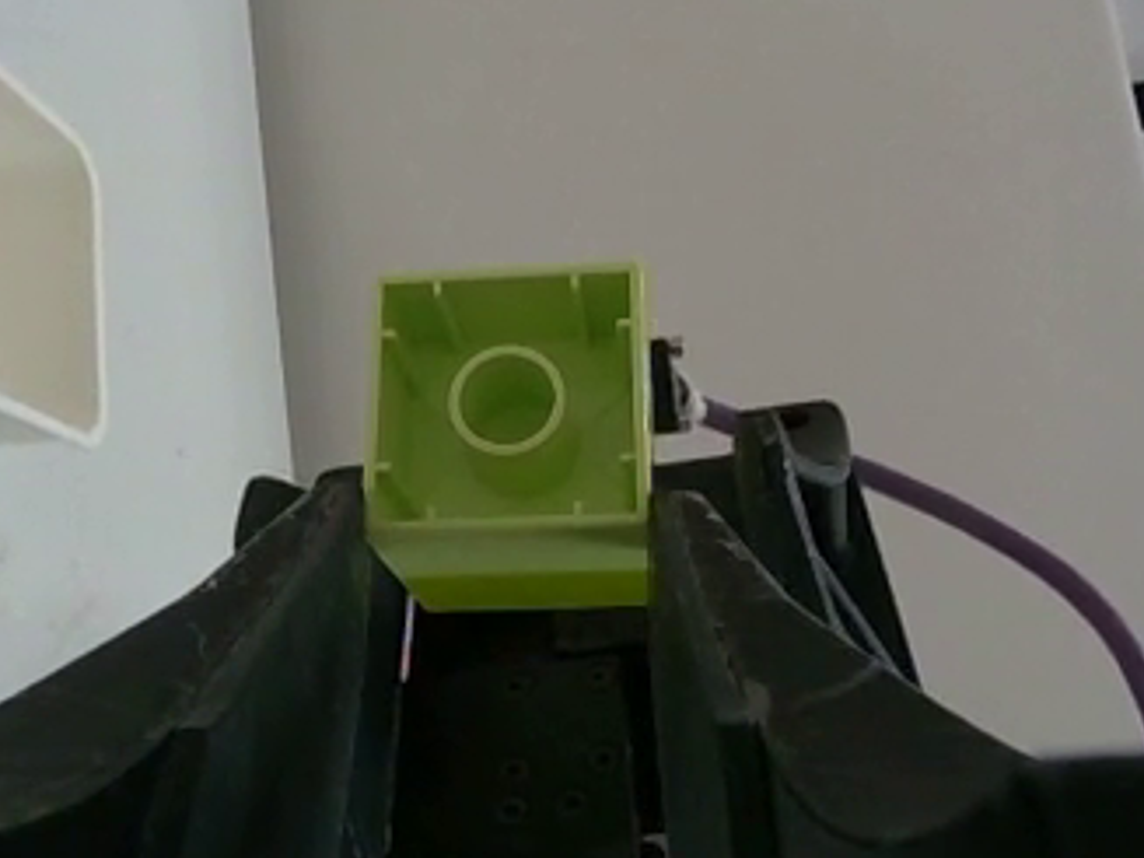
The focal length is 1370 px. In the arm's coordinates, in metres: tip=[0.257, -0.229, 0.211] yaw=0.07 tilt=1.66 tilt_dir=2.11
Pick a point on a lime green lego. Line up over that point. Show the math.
Lime green lego: at (509, 400)
Going straight down, the gripper lands at: (527, 515)
Gap right in the image: about -0.006 m
Gap up in the image: about 0.018 m
Image right, in the arm's axes = (cos(yaw), sin(yaw)) = (cos(0.07), sin(0.07)) = (0.998, 0.070)
Image up, in the arm's axes = (-sin(yaw), cos(yaw)) = (-0.070, 0.998)
Move = gap right * image right + gap up * image up = -0.006 * (0.998, 0.070) + 0.018 * (-0.070, 0.998) = (-0.007, 0.018) m
Target = tip + move = (0.257, -0.229) + (-0.007, 0.018) = (0.250, -0.211) m
Length of the move = sqrt((-0.007)^2 + 0.018^2) = 0.019 m
Already lined up (within 0.02 m)? 0.019 < 0.02, so yes
